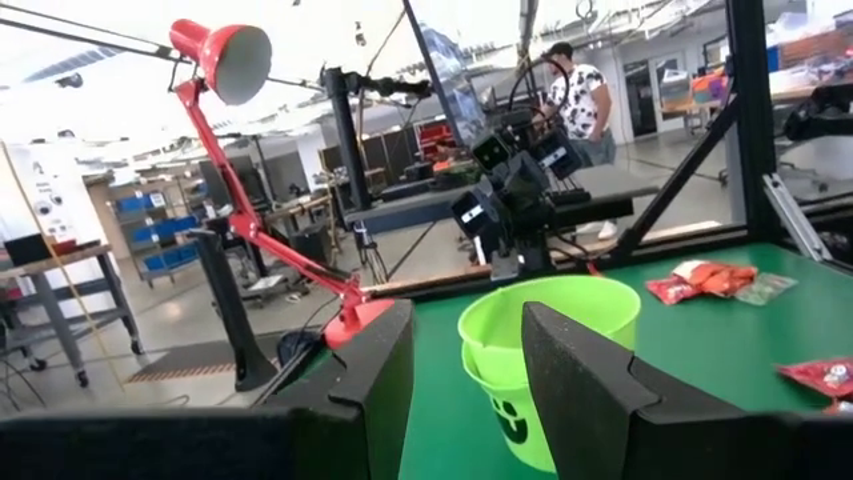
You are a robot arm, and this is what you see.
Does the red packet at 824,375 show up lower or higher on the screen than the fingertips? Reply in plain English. In the picture, the red packet at 824,375 appears lower than the fingertips.
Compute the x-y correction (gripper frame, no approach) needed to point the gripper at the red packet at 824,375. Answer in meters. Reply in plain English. Aligning the claw with the red packet at 824,375 in the end effector's frame takes 0.305 m right and 0.161 m down.
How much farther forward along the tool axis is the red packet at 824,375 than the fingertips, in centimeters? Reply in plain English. Only counting the approach direction, the red packet at 824,375 is forward of the fingertip plane by 19.2 cm.
